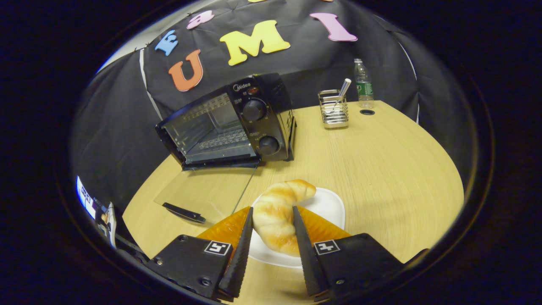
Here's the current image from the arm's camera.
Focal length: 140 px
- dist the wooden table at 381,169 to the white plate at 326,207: 153 millimeters.
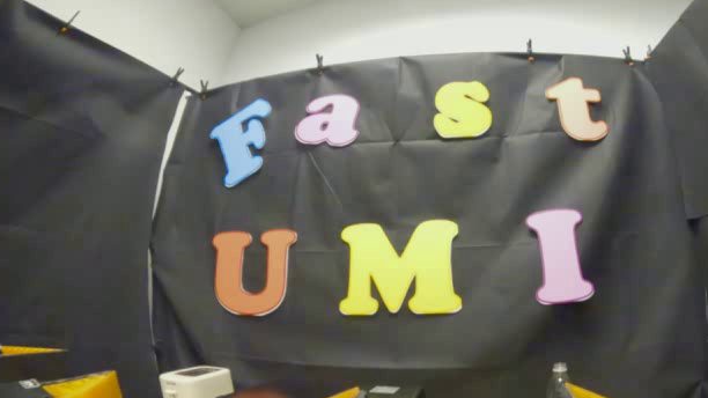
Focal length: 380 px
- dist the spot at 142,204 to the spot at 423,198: 1011 millimeters.
